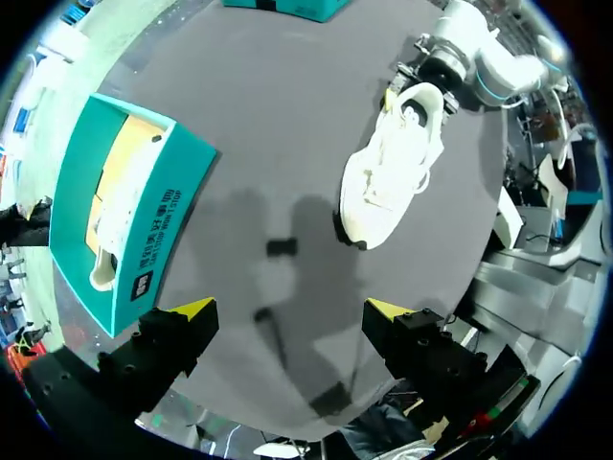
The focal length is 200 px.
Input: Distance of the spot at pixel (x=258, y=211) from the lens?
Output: 12.8 inches or so.
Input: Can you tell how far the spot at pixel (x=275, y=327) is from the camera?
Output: 13.7 inches, roughly.
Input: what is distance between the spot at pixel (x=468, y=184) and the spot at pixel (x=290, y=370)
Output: I get 22.5 inches.
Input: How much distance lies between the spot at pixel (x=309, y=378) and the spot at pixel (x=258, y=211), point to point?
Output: About 14.6 inches, straight-line.
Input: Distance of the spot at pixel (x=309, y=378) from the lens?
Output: I'd estimate 14.3 inches.
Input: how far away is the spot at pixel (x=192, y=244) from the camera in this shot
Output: The depth is 12.9 inches.
